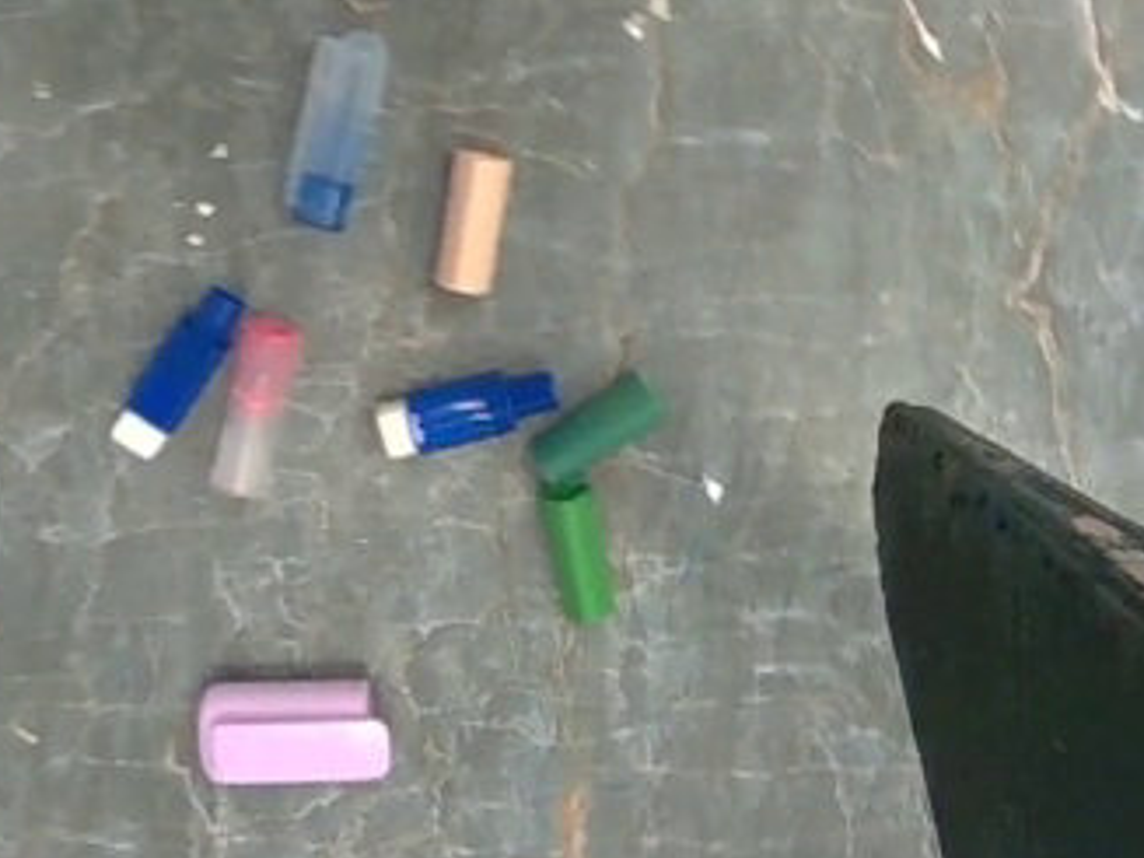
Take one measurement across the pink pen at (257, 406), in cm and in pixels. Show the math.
Real span ≈ 4.2 cm
Edges: (241, 497), (274, 318)
Span in pixels = √((274 − 241)² + (497 − 318)²) = 182 px
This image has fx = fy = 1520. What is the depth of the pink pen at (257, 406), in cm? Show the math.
Depth = focal length × real span / span in pixels = 1520 × 4.2 / 182 = 35.1 cm
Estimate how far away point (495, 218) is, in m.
0.331
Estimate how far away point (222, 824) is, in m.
0.365
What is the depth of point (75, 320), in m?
0.347
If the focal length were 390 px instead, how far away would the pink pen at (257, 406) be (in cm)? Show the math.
Depth = focal length × real span / span in pixels = 390 × 4.2 / 182 = 9.0 cm
